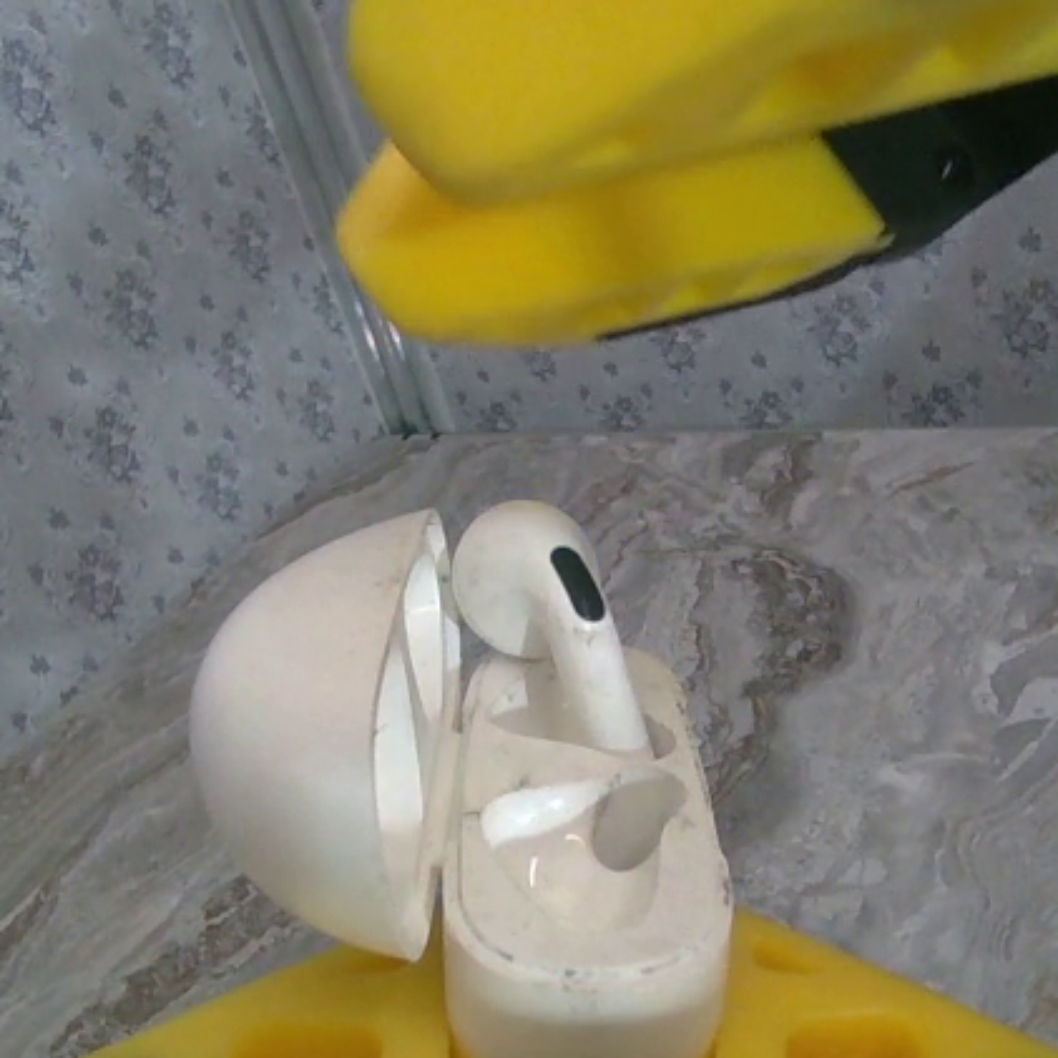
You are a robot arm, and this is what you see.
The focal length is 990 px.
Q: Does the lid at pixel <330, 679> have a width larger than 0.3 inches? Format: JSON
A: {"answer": true}
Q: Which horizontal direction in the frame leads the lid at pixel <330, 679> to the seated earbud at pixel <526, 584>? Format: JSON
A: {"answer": "right"}
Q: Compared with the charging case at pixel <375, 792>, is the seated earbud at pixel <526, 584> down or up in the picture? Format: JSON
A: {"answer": "up"}
